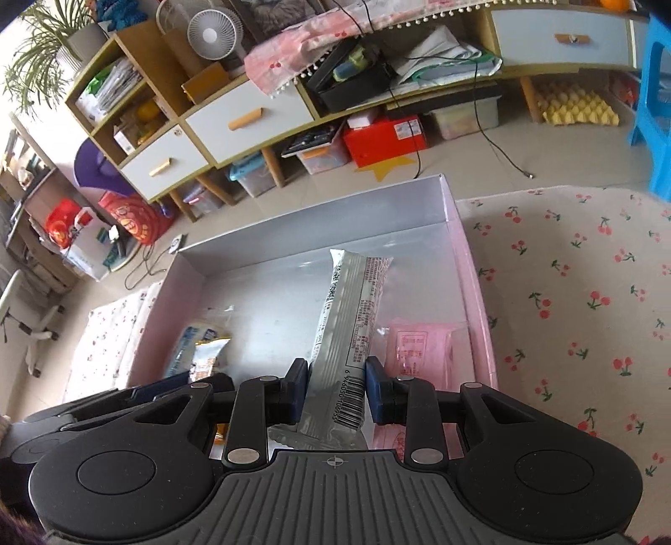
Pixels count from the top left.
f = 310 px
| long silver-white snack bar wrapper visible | True. |
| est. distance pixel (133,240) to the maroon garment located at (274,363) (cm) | Not found. |
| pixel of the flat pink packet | (420,344) |
